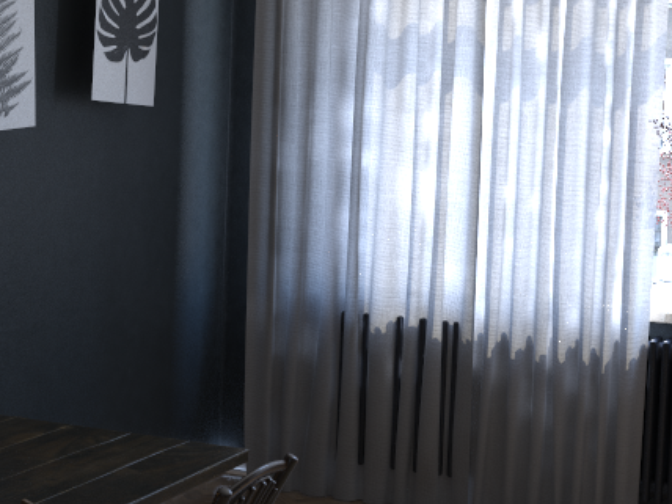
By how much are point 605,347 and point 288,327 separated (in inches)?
50.1

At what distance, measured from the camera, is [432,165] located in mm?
5297

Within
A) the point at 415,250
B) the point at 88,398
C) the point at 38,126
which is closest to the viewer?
the point at 38,126

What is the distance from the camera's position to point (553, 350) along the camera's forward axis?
5.07 m

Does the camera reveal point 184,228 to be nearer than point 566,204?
No

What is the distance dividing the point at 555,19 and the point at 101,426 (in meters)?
2.19

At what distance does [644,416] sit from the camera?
5149 millimetres

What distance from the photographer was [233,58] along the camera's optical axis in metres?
5.73

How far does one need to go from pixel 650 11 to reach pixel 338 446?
80.4 inches

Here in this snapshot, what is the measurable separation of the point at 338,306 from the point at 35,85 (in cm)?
158

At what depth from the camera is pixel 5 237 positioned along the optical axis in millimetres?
4410

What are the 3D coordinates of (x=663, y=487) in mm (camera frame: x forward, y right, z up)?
(5062, 1191, -856)

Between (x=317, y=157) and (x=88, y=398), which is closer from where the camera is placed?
(x=88, y=398)

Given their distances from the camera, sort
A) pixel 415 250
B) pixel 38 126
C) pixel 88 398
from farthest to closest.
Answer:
1. pixel 415 250
2. pixel 88 398
3. pixel 38 126

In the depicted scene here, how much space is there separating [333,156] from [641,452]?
5.27 feet

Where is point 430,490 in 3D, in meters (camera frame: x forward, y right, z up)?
(5.34, 0.36, -0.91)

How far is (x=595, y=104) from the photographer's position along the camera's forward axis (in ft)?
16.2

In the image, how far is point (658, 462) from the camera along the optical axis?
502 centimetres

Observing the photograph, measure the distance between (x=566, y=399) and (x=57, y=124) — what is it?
206cm

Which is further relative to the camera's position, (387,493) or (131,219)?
(387,493)

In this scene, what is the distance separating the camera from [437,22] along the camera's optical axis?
5243mm

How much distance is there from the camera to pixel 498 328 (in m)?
5.19

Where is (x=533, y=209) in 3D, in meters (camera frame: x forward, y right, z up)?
(5.11, 0.73, 0.16)
